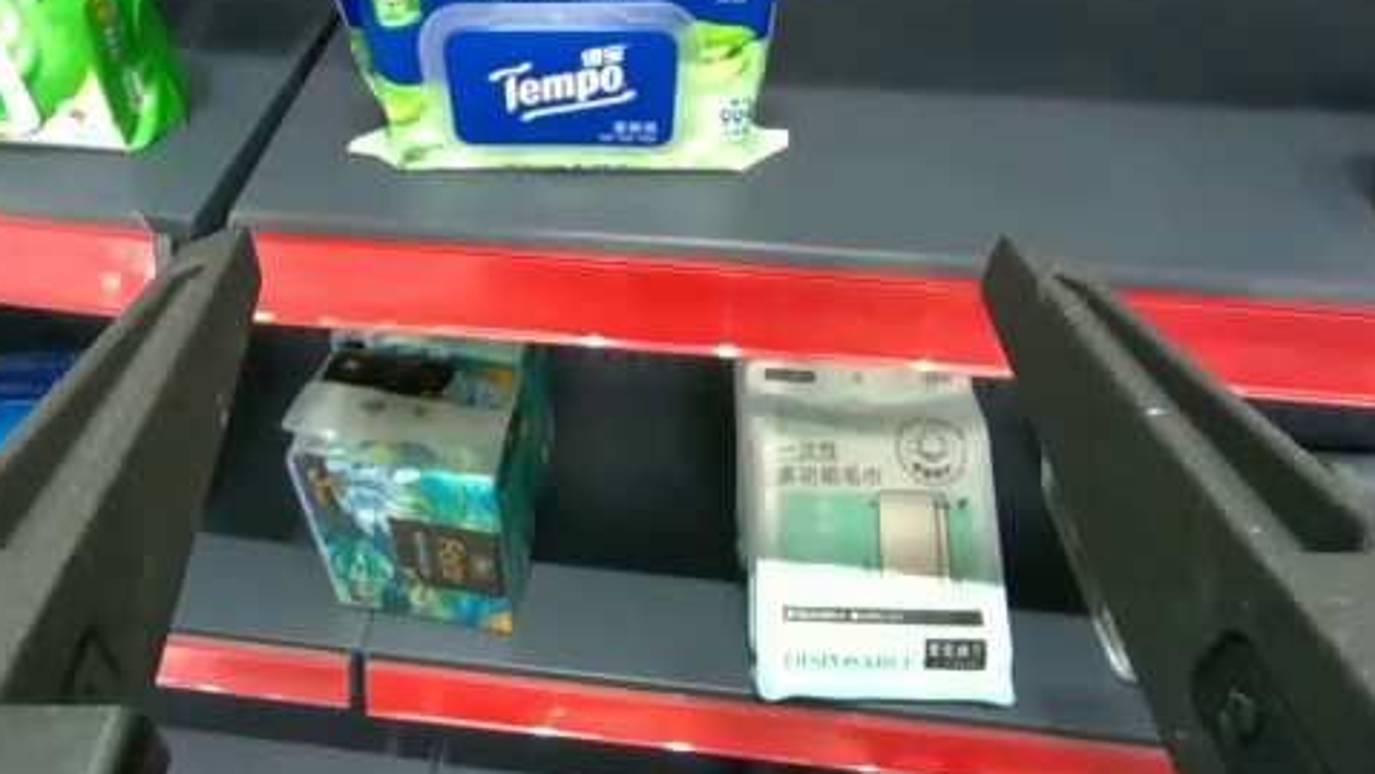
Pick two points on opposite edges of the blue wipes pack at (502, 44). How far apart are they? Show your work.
True size: about 17.7 cm
Edges: (353, 45), (767, 43)
Size in the image = sqrt((767 - 353)^2 + (45 - 43)^2) = 414 px
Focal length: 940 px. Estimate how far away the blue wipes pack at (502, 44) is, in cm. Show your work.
Depth = focal length * true size / size in the image = 940 * 17.7 / 414 = 40.2 cm
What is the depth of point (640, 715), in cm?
67.4
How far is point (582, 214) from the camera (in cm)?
41.4
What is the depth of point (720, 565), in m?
0.753
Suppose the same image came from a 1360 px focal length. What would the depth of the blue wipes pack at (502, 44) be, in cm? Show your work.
Depth = focal length * true size / size in the image = 1360 * 17.7 / 414 = 58.1 cm
